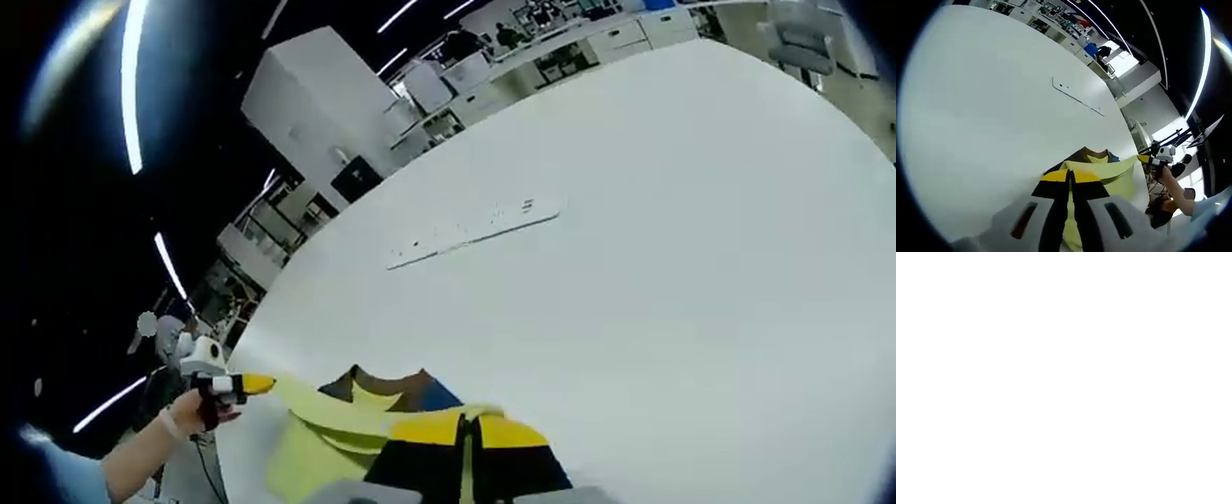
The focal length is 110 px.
distance the white table at <990, 105> to the thin pale strip at <1086, 105>:
316 millimeters
range to the thin pale strip at <1086, 105>:
396 millimeters
the spot at pixel <1142, 171> depth estimate:
575 millimeters
the white table at <990, 105> range from camera:
143 millimeters
the spot at pixel <1057, 163> depth:
183 millimeters
the spot at pixel <1129, 67> depth value:
4490 millimeters
